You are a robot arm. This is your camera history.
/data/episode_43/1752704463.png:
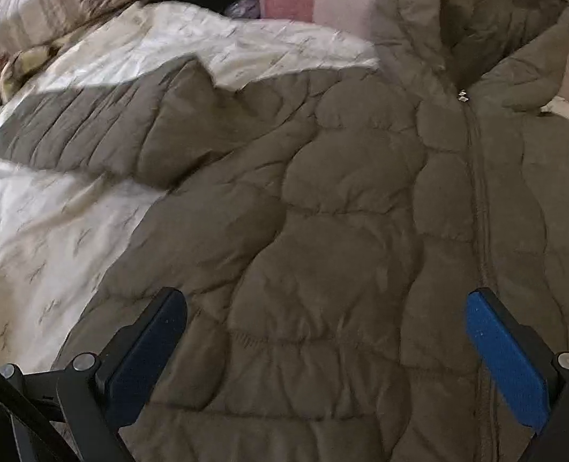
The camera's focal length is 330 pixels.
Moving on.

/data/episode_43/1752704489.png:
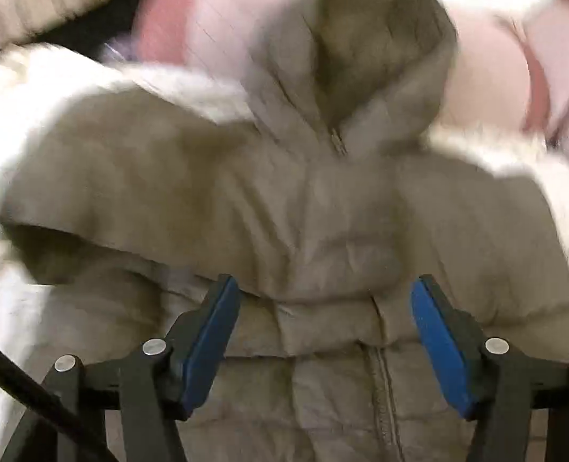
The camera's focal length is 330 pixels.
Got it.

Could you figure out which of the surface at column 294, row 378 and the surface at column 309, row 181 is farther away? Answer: the surface at column 309, row 181
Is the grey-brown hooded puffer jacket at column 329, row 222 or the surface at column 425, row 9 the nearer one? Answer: the grey-brown hooded puffer jacket at column 329, row 222
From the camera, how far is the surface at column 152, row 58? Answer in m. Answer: ~0.42 meters
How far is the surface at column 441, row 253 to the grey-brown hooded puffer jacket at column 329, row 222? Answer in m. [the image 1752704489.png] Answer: ~0.10 meters
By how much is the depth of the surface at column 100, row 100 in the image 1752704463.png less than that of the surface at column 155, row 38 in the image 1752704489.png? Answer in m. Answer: 0.06 meters
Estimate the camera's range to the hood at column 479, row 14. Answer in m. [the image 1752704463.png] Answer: ~0.30 meters
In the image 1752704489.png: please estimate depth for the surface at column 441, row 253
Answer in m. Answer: ~0.25 meters
